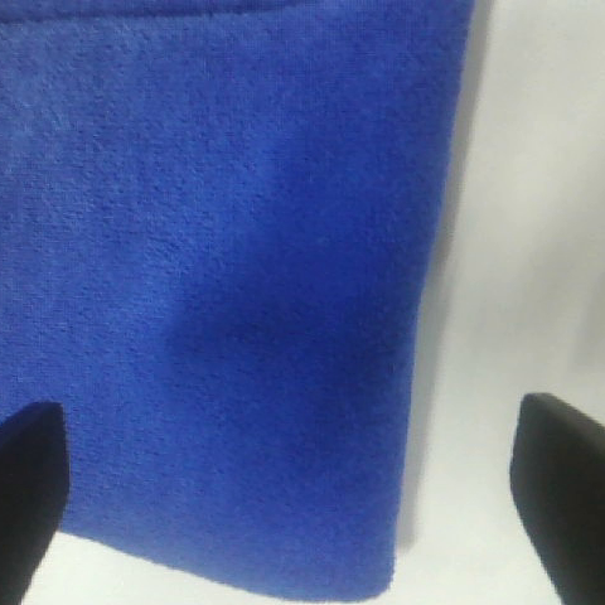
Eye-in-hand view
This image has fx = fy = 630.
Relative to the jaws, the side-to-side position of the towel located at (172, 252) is 25 millimeters to the left.
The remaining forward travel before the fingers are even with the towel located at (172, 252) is 33 millimeters.
